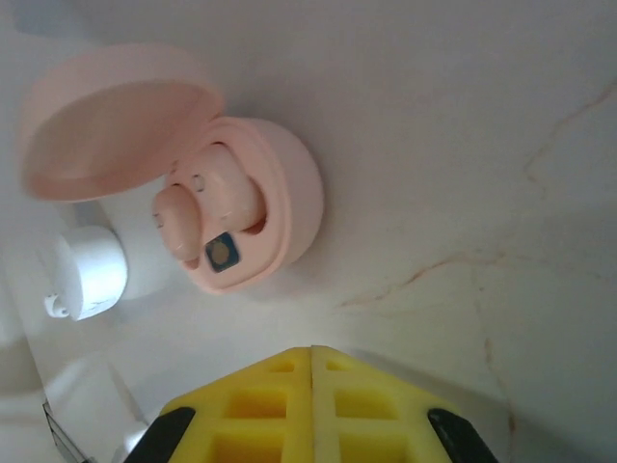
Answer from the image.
[INFO] length of the white case (inches): 2.0
[INFO] the white case physical width (inches): 1.3
[INFO] the pale pink earbud max extent (inches): 0.9
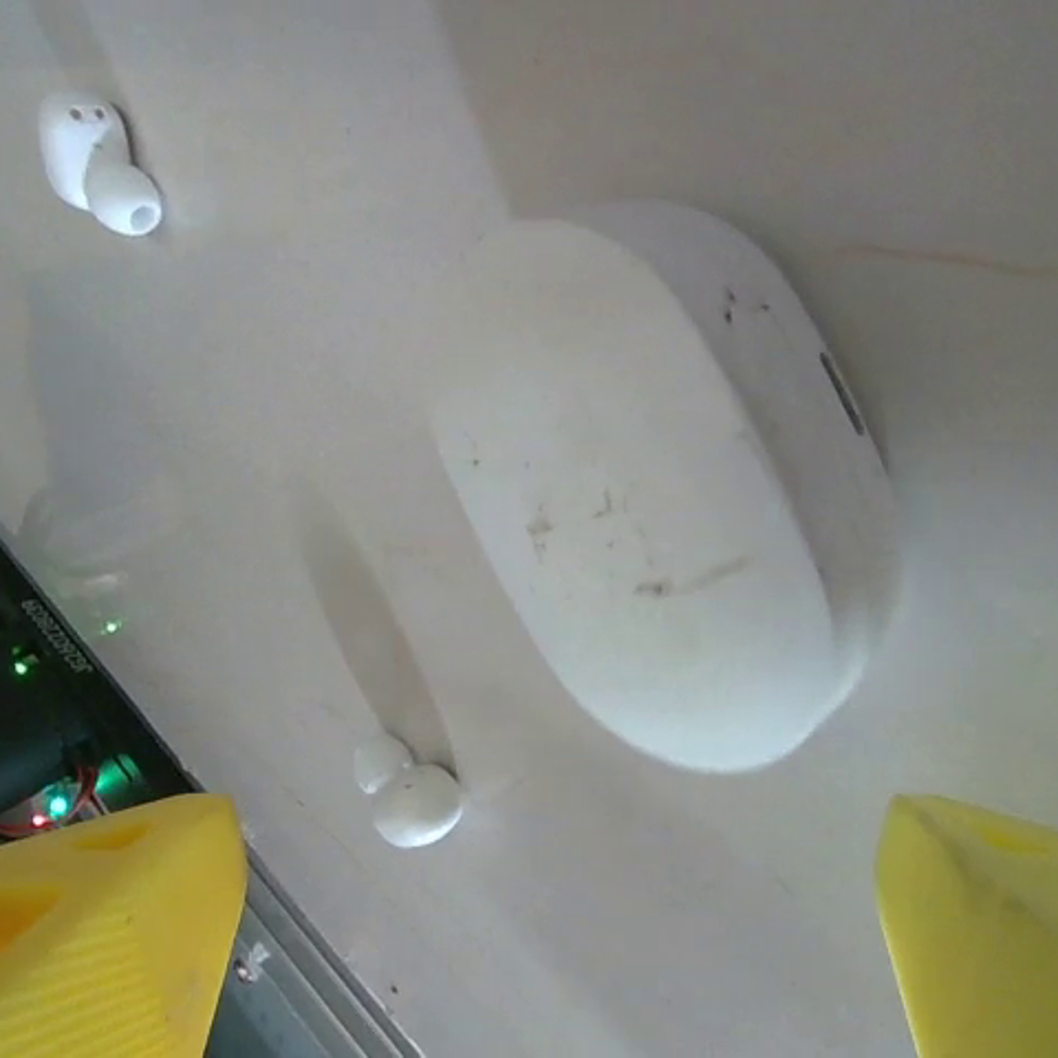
[INFO] the earbuds physical width (inches): 0.6
